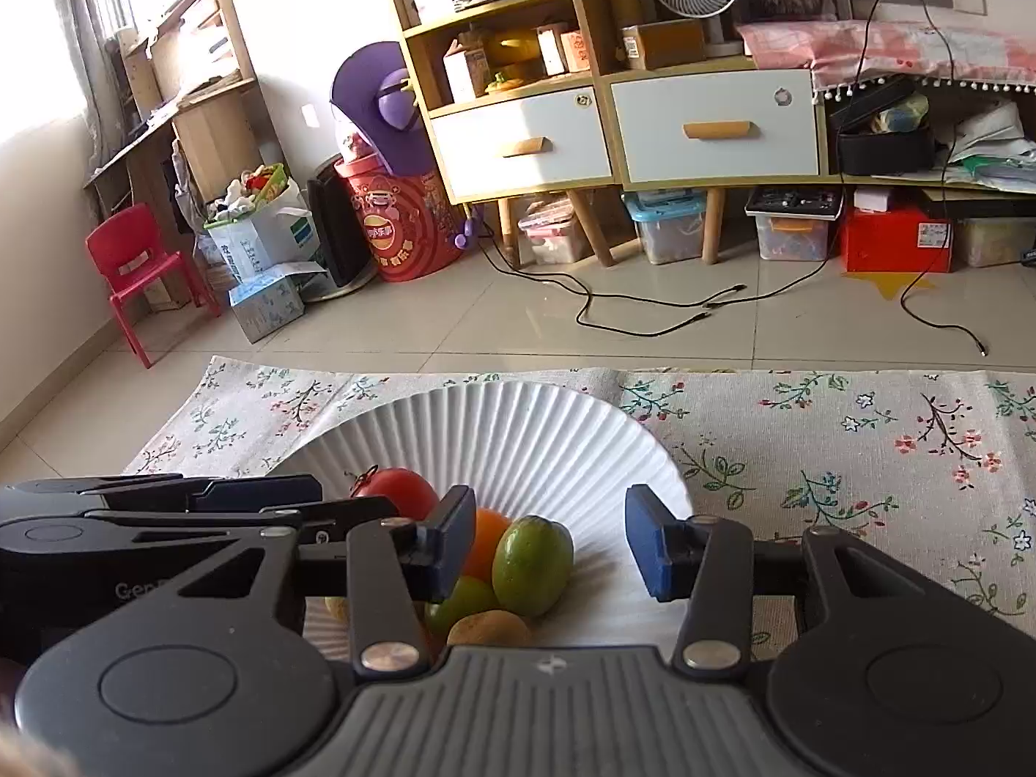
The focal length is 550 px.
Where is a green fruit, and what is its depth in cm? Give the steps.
Position in the image: (535, 552)
Opposite edges: (495, 554), (568, 578)
Size in pixels = √((568 - 495)² + (578 - 554)²) = 77 px
Actual size ≈ 2.5 cm
Distance = focal length · actual size / size in pixels = 550 · 2.5 / 77 = 17.9 cm
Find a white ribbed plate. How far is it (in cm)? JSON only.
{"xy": [555, 453], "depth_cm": 22.7}
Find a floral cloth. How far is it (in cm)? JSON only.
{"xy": [999, 482], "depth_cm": 17.0}
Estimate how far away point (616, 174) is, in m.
0.978
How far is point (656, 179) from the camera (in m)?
0.956
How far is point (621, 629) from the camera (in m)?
0.149
